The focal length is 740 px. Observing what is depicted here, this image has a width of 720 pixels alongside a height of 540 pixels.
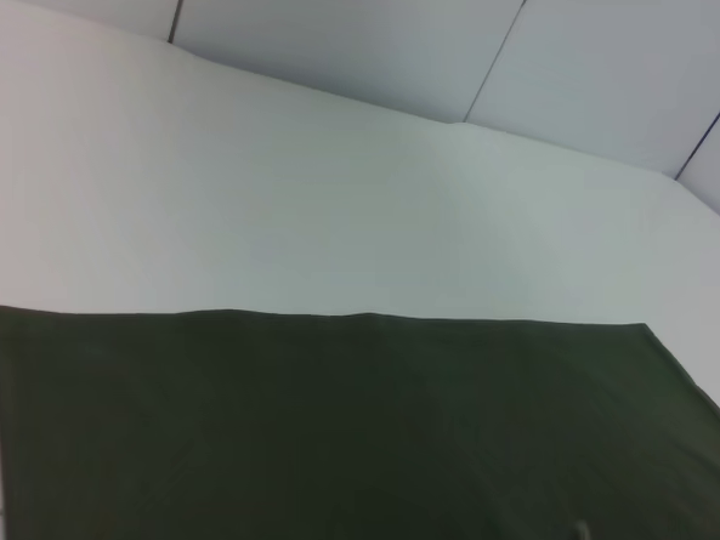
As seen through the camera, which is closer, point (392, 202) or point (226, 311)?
point (226, 311)

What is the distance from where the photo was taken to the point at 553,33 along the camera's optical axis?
90.0cm

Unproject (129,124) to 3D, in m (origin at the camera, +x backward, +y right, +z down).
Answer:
(-0.591, -0.185, -0.117)

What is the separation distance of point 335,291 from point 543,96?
0.56 meters

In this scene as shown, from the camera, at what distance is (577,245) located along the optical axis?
2.448ft

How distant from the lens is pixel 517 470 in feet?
1.40

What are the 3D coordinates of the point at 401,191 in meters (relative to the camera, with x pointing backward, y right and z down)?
(-0.691, 0.039, -0.074)

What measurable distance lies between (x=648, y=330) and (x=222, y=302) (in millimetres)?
375

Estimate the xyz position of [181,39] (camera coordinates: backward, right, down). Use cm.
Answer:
(-76.4, -18.4, -23.8)

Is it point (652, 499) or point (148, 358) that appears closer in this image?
point (148, 358)

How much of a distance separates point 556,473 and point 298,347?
0.17 meters

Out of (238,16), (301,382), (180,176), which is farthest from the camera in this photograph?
(238,16)

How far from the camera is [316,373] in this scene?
42.8 cm

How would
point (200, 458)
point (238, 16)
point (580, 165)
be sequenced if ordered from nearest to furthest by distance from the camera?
point (200, 458) → point (238, 16) → point (580, 165)

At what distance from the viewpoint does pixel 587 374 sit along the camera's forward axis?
1.775 ft

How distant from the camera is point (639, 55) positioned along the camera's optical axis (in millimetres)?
959

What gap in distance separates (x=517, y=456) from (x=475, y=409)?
0.04 metres

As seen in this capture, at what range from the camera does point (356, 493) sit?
36.7 centimetres

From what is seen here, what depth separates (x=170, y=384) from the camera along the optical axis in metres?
0.38

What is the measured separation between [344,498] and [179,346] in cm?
12.1

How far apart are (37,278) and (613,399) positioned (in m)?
0.39

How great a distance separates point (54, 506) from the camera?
0.983 ft
